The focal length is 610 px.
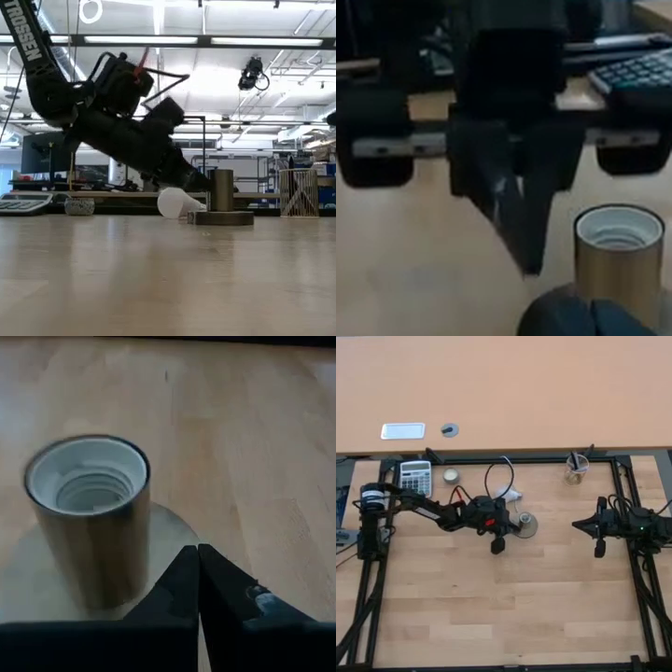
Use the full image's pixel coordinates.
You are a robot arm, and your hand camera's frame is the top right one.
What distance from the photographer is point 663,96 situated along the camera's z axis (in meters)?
0.331

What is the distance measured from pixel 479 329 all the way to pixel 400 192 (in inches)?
7.51

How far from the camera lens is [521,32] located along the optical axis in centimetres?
29.4

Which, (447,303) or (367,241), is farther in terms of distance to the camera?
(367,241)

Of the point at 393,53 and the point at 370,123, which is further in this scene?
the point at 393,53

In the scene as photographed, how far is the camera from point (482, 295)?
358mm

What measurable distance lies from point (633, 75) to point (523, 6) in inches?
15.82

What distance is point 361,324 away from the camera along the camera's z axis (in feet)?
1.123

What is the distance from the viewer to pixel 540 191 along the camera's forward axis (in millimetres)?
309

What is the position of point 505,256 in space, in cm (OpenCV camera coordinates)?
(0.1, 5.9, 39.7)

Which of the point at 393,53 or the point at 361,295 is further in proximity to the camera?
the point at 393,53

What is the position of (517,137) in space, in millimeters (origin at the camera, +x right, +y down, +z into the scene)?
(8, -16, 327)

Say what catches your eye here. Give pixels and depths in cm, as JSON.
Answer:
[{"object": "socket", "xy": [618, 258], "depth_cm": 25.0}]

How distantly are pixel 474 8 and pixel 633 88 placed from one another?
0.099m

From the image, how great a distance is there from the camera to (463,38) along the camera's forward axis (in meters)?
0.325

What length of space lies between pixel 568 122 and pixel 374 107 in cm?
10.3

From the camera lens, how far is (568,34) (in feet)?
1.001

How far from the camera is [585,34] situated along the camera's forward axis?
1.062 feet
